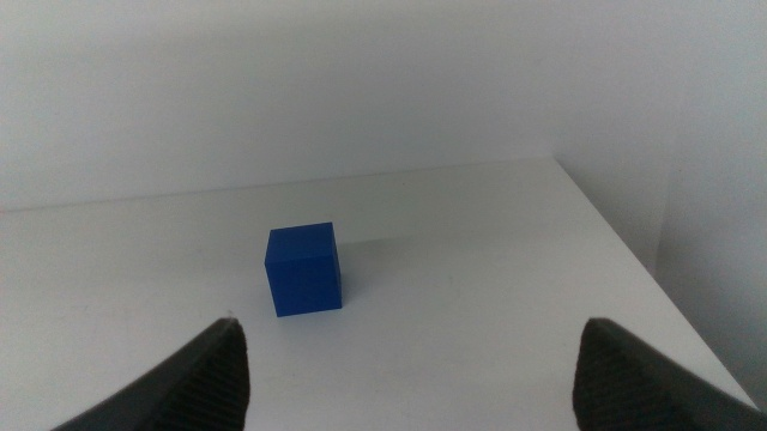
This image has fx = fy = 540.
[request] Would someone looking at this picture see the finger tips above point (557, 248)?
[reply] no
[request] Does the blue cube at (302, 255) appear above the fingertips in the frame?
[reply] yes
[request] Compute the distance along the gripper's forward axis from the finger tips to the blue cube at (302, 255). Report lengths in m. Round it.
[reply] roughly 0.26 m
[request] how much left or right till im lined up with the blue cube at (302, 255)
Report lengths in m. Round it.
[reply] left: 0.06 m
